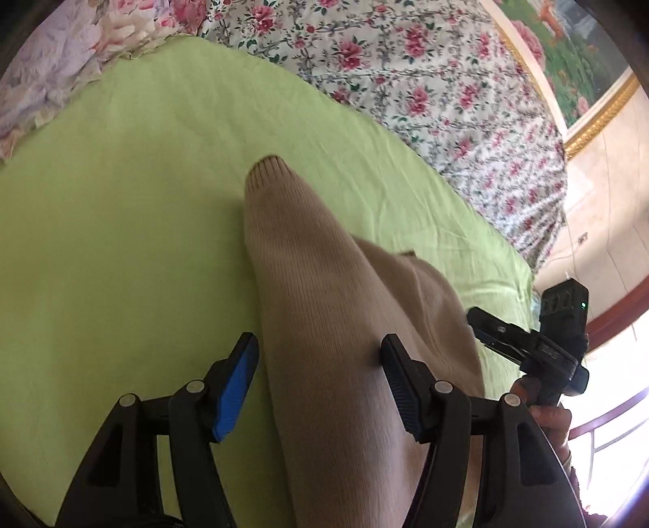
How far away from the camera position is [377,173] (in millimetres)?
338

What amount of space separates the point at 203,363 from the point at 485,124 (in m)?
0.573

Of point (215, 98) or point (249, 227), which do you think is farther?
point (215, 98)

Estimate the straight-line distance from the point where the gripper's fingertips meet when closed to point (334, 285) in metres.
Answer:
0.030

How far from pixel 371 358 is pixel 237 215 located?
15.0 centimetres

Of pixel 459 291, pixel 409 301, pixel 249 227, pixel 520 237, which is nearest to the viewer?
pixel 249 227

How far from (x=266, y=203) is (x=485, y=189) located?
1.859ft

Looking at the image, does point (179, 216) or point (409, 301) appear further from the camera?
point (409, 301)

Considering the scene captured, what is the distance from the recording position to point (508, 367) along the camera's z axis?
1.239 ft

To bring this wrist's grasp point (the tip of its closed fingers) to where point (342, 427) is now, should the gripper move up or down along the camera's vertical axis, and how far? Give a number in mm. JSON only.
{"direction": "down", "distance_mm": 37}

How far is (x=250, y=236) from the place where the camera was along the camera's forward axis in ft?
0.540

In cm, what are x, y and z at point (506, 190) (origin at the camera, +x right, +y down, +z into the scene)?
(48.5, -21.8, 49.9)

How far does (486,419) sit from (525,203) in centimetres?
75.9

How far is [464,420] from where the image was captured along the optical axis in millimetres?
57

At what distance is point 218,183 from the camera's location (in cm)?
19.3

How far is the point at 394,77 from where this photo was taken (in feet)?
0.966

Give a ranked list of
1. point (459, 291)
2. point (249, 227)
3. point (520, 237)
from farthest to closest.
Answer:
1. point (520, 237)
2. point (459, 291)
3. point (249, 227)

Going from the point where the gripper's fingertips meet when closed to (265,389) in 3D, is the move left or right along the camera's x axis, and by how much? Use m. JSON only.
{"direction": "left", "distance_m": 0.036}

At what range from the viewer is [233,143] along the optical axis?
0.217 m

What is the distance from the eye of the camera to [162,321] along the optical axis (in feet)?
0.431

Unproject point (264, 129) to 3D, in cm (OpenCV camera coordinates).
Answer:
(-6.3, -16.2, 24.5)

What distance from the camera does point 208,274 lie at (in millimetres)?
163

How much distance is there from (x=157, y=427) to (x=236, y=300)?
113mm

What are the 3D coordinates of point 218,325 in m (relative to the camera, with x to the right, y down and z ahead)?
(-0.067, 0.034, 0.153)

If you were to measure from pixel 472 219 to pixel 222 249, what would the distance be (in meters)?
0.539

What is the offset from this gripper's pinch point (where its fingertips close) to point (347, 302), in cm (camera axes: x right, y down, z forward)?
(1.4, -2.0, 0.2)
